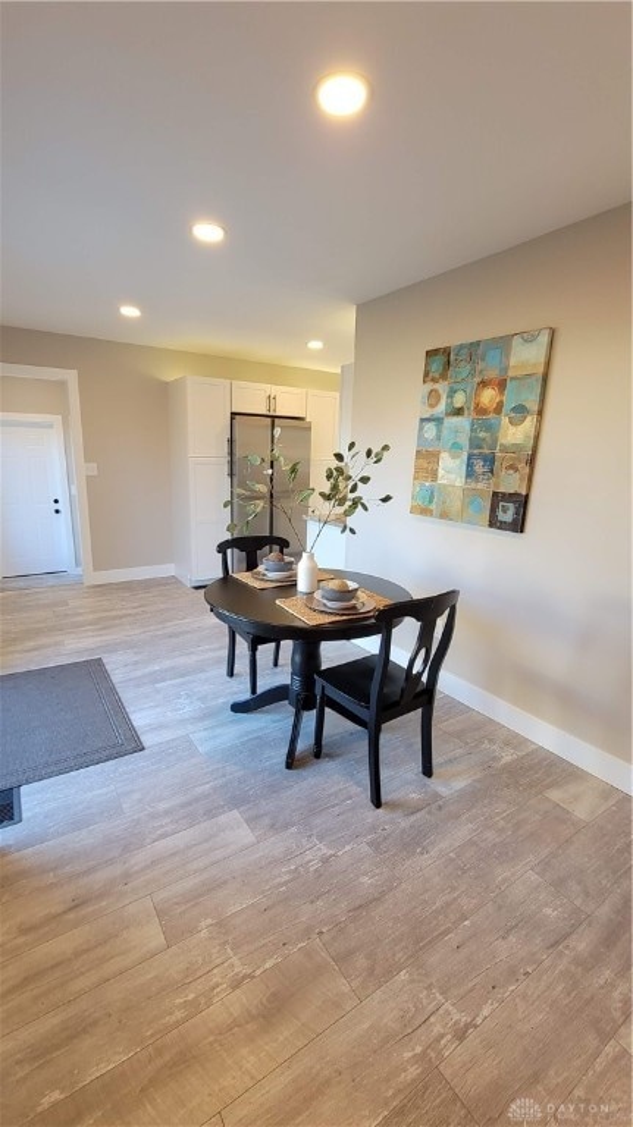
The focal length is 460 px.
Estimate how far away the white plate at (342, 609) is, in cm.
205.3
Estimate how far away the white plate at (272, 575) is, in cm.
249.0
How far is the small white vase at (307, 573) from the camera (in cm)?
229.1
